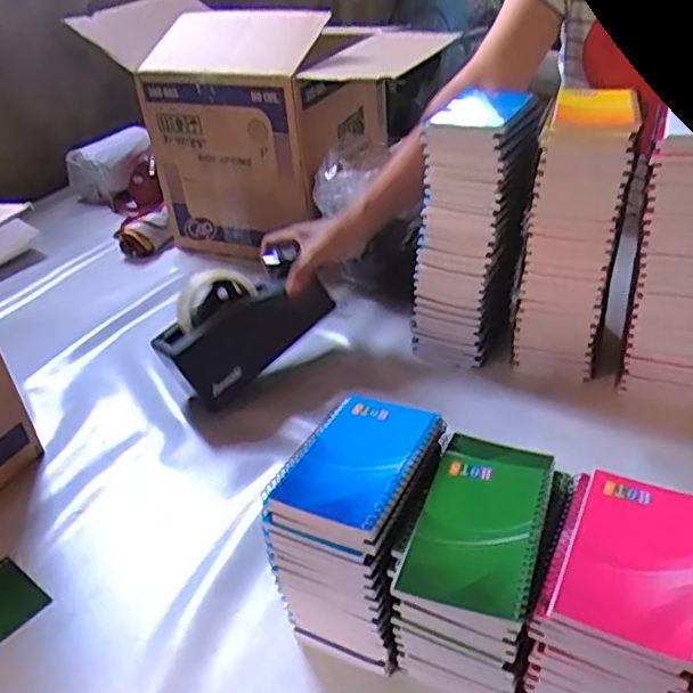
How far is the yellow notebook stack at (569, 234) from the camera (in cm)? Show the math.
Edges: (598, 90), (547, 377)
Actual span ≈ 32.7 cm
Span in pixels = √((598 − 547)² + (377 − 90)²) = 291 px
Focal length ≈ 670 px
Distance from the camera = focal length × actual span / span in pixels = 670 × 32.7 / 291 = 75.3 cm
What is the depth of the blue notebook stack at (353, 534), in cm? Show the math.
Edges: (373, 398), (321, 647)
Actual span ≈ 20.2 cm
Span in pixels = √((373 − 321)² + (647 − 398)²) = 254 px
Distance from the camera = focal length × actual span / span in pixels = 670 × 20.2 / 254 = 53.3 cm
